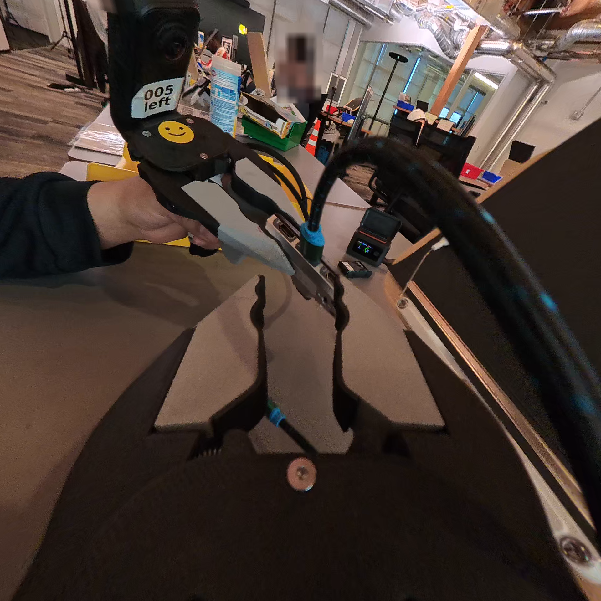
Depth order question: does the spot at (291, 185) come after the spot at (538, 255) going away from the camera?
Answer:
Yep
i need the depth for the spot at (61, 215)
Answer:
23.7cm
Can you estimate how far the spot at (538, 255) is from the spot at (228, 383)?
Answer:
27.9cm
When you look at this picture and think about how far things are from the camera, which would you say is nearer, the spot at (228, 383) or the spot at (290, 248)?
Answer:
The spot at (228, 383)
What distance separates the spot at (170, 356) from the camera?
Answer:
8.1cm
What's the depth of the spot at (20, 5) in this frame?
Answer:
385.2cm
Between the spot at (61, 215) and the spot at (290, 248), how far is it?
Answer:
22.6cm
